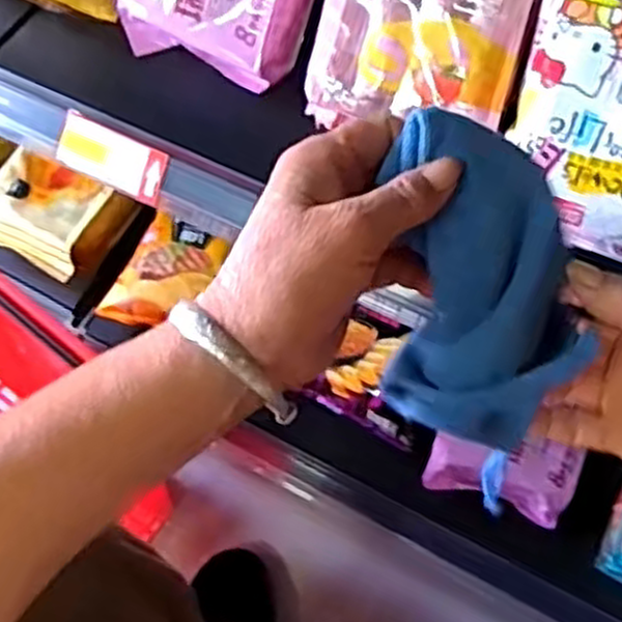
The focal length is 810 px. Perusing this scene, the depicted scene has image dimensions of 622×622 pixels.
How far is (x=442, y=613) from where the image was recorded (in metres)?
0.810

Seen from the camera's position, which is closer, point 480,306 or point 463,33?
point 480,306

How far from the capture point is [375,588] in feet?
2.735

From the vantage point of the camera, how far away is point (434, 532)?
0.840m

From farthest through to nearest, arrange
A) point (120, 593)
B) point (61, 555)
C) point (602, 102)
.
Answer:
point (602, 102) > point (120, 593) > point (61, 555)

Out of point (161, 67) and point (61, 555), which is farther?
point (161, 67)

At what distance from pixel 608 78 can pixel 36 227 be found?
2.131 ft

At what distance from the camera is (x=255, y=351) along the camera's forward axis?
30.7 cm

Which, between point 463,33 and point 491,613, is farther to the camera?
point 491,613

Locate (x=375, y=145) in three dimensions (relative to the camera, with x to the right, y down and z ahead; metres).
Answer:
(0.029, -0.072, 0.349)

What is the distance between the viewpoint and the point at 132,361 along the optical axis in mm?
311

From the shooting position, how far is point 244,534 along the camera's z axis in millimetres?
875

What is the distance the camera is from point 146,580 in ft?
1.396

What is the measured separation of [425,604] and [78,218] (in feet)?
1.807

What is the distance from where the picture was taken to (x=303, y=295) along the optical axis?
0.307 metres

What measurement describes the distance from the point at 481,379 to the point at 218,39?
34.7cm

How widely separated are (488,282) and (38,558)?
0.214 metres

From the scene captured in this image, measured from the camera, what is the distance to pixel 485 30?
1.620 ft

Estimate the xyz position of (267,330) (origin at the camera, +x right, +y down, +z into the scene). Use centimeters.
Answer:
(-1.6, 0.7, 30.6)

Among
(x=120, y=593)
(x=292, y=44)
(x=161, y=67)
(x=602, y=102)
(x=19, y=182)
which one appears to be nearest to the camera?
(x=120, y=593)

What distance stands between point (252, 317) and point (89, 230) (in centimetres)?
62.3

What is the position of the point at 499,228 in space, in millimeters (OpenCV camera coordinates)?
(84, -37, 353)

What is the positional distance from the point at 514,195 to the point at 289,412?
0.457ft
